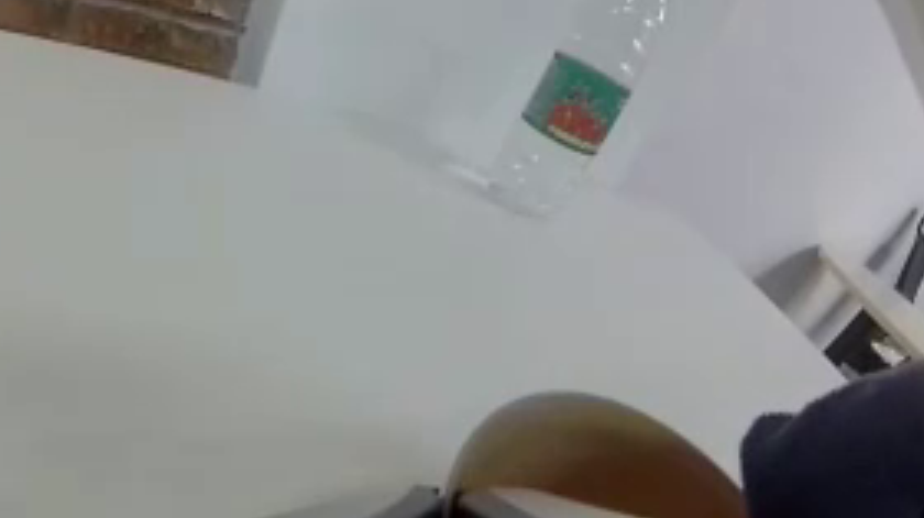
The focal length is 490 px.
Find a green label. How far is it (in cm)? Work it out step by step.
Location: (575, 100)
Edge pixels: (540, 85), (612, 126)
Apparent size = sqrt((612 - 540)^2 + (126 - 85)^2) = 83 px
Real size ≈ 5.6 cm
Depth = focal length * real size / apparent size = 490 * 5.6 / 83 = 33.1 cm
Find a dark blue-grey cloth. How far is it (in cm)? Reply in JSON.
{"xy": [839, 476], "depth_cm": 7.2}
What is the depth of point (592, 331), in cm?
27.6
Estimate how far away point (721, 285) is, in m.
0.441
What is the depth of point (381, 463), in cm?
15.3
